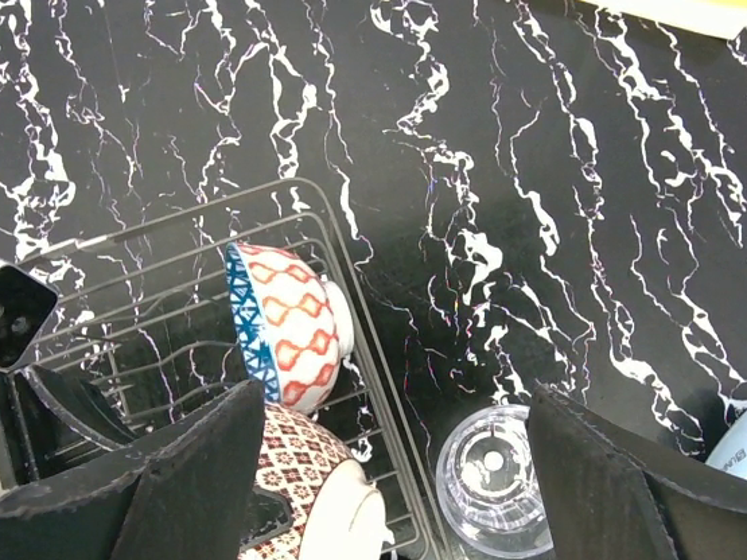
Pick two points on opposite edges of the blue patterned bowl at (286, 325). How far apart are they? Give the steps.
Physical size ≈ 9.4 cm
Edges: (275, 248), (313, 410)
Size in the image = sqrt((313 - 275)^2 + (410 - 248)^2) = 166 px
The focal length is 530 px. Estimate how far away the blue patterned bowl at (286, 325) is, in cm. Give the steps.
Depth = focal length * physical size / size in the image = 530 * 9.4 / 166 = 30.0 cm
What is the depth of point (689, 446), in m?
0.376
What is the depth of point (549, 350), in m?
0.391
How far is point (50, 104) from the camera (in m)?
0.445
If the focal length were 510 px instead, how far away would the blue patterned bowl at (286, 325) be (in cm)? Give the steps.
Depth = focal length * physical size / size in the image = 510 * 9.4 / 166 = 28.9 cm
